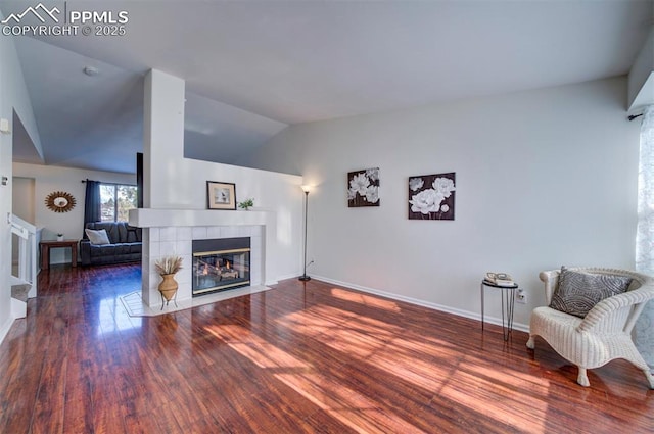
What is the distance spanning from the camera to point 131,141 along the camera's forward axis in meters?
5.60

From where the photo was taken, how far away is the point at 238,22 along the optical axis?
236 cm

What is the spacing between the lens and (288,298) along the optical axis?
406 cm

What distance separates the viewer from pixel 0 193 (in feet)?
8.33

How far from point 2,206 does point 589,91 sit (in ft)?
19.3

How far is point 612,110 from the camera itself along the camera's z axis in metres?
2.68

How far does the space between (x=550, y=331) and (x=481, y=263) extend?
1.15 metres

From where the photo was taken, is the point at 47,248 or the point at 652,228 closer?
the point at 652,228

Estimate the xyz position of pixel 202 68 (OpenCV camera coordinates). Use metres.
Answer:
(-1.48, -1.76, 3.27)

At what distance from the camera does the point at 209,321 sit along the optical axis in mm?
3199

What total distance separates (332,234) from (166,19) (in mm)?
3642

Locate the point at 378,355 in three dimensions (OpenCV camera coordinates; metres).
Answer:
(0.47, 1.26, 2.49)

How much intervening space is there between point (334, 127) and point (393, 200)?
1.78 meters

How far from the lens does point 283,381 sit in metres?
2.08

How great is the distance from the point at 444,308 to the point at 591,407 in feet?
5.97

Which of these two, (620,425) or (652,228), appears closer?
(620,425)

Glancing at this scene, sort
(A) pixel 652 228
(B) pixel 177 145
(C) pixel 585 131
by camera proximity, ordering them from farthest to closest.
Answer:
(B) pixel 177 145 → (C) pixel 585 131 → (A) pixel 652 228

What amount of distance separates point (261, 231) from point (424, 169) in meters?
2.85

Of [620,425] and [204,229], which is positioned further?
[204,229]

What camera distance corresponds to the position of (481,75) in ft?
9.51

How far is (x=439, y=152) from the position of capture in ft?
12.2

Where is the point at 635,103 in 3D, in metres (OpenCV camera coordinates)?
(2.75, -1.01, 2.45)

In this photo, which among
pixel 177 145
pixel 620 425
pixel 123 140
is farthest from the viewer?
pixel 123 140
